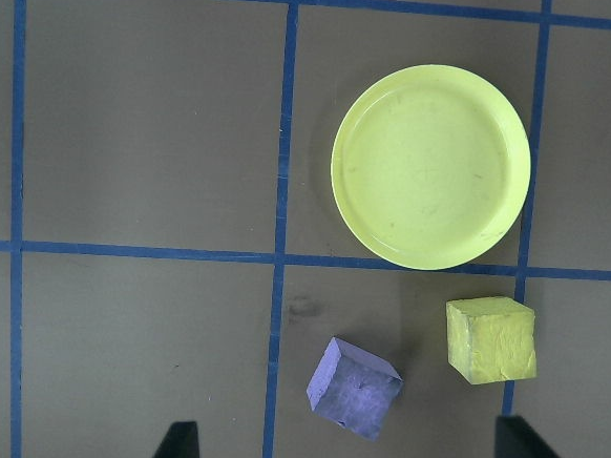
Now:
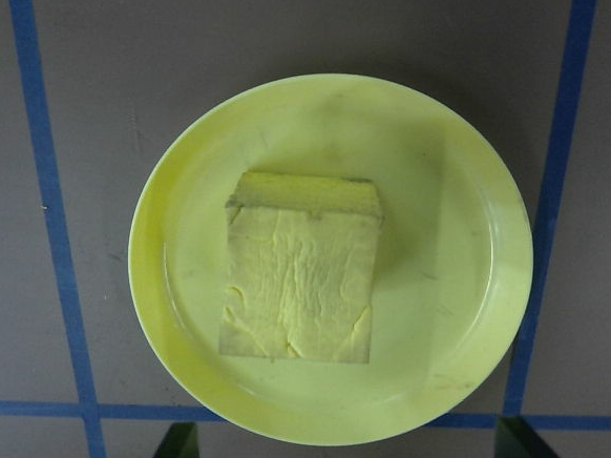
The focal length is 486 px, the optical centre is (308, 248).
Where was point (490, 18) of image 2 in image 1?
[503, 52]
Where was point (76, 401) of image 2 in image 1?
[272, 252]
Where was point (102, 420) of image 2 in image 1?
[285, 266]
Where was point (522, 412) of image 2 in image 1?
[528, 265]
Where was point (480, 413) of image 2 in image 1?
[505, 265]
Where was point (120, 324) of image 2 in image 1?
[308, 200]
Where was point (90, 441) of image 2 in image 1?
[275, 281]
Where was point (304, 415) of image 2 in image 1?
[410, 257]
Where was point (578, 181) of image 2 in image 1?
[547, 129]
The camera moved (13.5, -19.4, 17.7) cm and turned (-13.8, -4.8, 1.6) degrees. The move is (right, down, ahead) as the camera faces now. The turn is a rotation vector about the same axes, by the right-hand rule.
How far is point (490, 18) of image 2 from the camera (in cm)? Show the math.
In image 1: (503, 52)
Lens distortion: small
Without the rotation = (503, 52) rotated by (13.8, 4.8, -1.6) degrees = (577, -122)
Shift in y = -122 - 18 = -140 px
Pixels from centre = -122 - 248 = -370 px
Depth = (focal length * move down - pixels from centre * move ahead) / shift = (486 * (-19.4) - (-370) * 17.7) / (-140) = (-9428.4 - (-6549)) / (-140) = -2879.4 / (-140) = 20.6 cm
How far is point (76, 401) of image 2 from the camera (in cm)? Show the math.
In image 1: (272, 252)
Lens distortion: small
Without the rotation = (272, 252) rotated by (13.8, 4.8, -1.6) degrees = (311, 133)
Shift in y = 133 - 401 = -268 px
Pixels from centre = 133 - 248 = -115 px
Depth = (focal length * move down - pixels from centre * move ahead) / shift = (486 * (-19.4) - (-115) * 17.7) / (-268) = (-9428.4 - (-2035.5)) / (-268) = -7392.9 / (-268) = 27.6 cm
